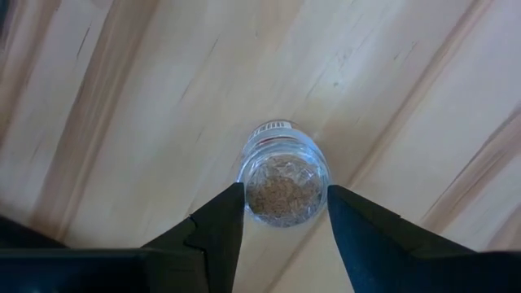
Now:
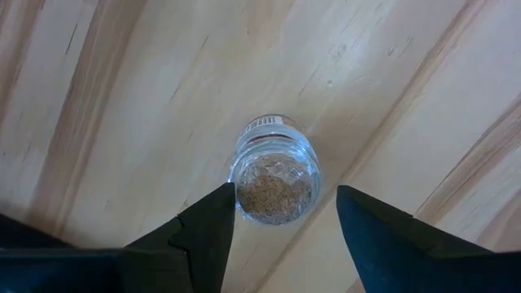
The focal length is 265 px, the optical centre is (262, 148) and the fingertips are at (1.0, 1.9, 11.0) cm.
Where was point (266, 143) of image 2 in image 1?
[276, 144]
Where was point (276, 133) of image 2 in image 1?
[285, 136]
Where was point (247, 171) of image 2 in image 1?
[257, 171]
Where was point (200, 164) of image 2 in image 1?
[208, 165]
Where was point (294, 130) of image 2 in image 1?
[302, 134]
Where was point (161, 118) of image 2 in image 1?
[168, 117]
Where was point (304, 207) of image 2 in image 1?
[313, 209]
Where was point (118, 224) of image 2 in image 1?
[123, 227]
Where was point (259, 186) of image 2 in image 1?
[268, 187]
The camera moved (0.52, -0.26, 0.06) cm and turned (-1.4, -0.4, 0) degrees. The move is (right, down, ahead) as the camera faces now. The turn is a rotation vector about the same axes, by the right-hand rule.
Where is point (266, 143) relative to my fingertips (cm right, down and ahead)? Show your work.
In image 1: (276, 144)
Lens distortion: small
With the camera's turn undone = (276, 144) rotated by (1.4, 0.4, 0) degrees = (278, 138)
Disparity in x = 278 - 266 = 12 px
Pixels from centre = 278 - 262 = 16 px
Depth = (focal length * move right - pixels from centre * move ahead) / disparity = (265 * 0.52 - 16 * 0.06) / 12 = (137.8 - 0.96) / 12 = 136.84 / 12 = 11.4 cm
Right of the camera = (x - centre x) * depth / focal length = (266 - 262) * 11.4 / 265 = 0.2 cm
Down from the camera = (y - centre y) * depth / focal length = (143 - 148) * 11.4 / 265 = -0.2 cm
From the fingertips = (right, down, depth) - fingertips = (0.2, -0.2, 11.4) - (1.0, 1.9, 11.0) = (-0.8, -2.1, 0.4) cm
If I closed now, would that point be between the fingertips? no
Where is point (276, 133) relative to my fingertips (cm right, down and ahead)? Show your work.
In image 1: (285, 136)
Lens distortion: small
With the camera's turn undone = (285, 136) rotated by (1.4, 0.4, 0) degrees = (287, 129)
Disparity in x = 287 - 276 = 11 px
Pixels from centre = 287 - 262 = 25 px
Depth = (focal length * move right - pixels from centre * move ahead) / disparity = (265 * 0.52 - 25 * 0.06) / 11 = (137.8 - 1.5) / 11 = 136.3 / 11 = 12.4 cm
Right of the camera = (x - centre x) * depth / focal length = (276 - 262) * 12.4 / 265 = 0.7 cm
Down from the camera = (y - centre y) * depth / focal length = (133 - 148) * 12.4 / 265 = -0.7 cm
From the fingertips = (right, down, depth) - fingertips = (0.7, -0.7, 12.4) - (1.0, 1.9, 11.0) = (-0.3, -2.6, 1.4) cm
If I closed now, would that point be between the fingertips? no
